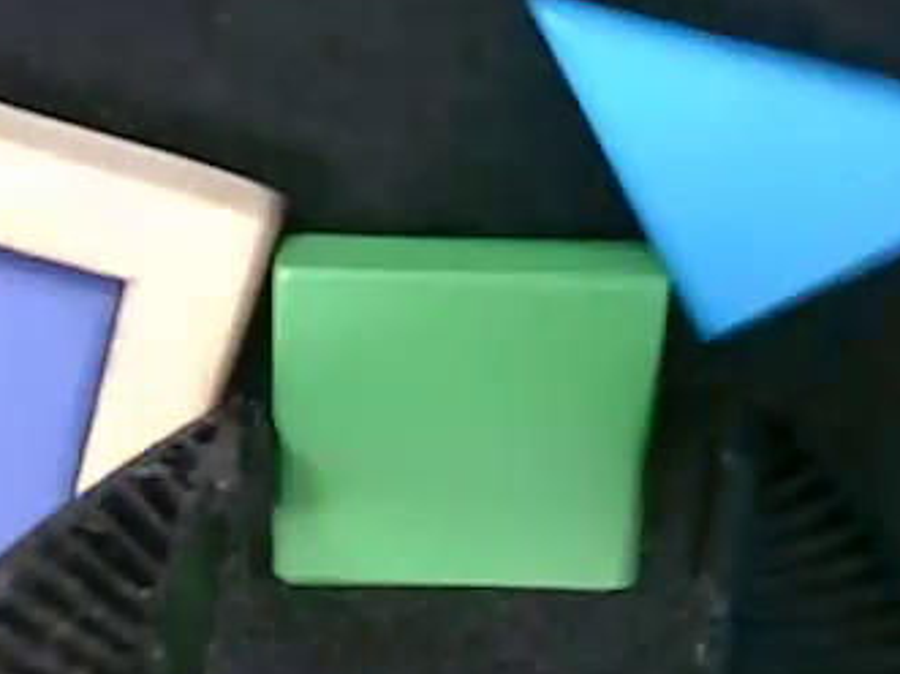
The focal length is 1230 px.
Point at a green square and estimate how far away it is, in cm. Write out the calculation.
Location: (460, 389)
Edge pixels: (275, 408), (650, 415)
Size in pixels = √((650 - 275)² + (415 - 408)²) = 375 px
Actual size ≈ 3.5 cm
Depth = focal length × actual size / size in pixels = 1230 × 3.5 / 375 = 11.5 cm
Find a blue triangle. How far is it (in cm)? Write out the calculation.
Location: (781, 172)
Edge pixels: (740, 325), (806, 59)
Size in pixels = √((806 - 740)² + (325 - 59)²) = 274 px
Actual size ≈ 2.4 cm
Depth = focal length × actual size / size in pixels = 1230 × 2.4 / 274 = 10.8 cm
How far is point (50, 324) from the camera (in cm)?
11.4
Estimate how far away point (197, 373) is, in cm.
11.7
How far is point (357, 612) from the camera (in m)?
0.138
